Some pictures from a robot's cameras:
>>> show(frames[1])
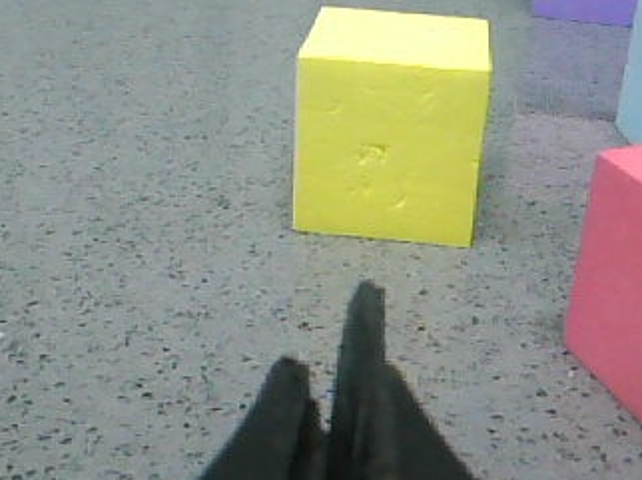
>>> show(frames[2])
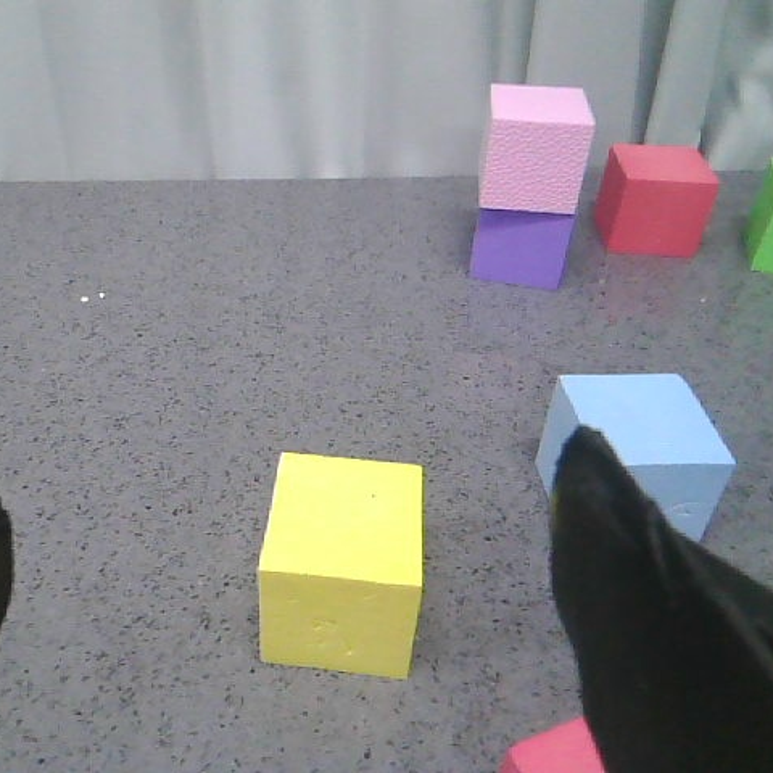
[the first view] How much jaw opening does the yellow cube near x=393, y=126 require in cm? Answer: 5.9
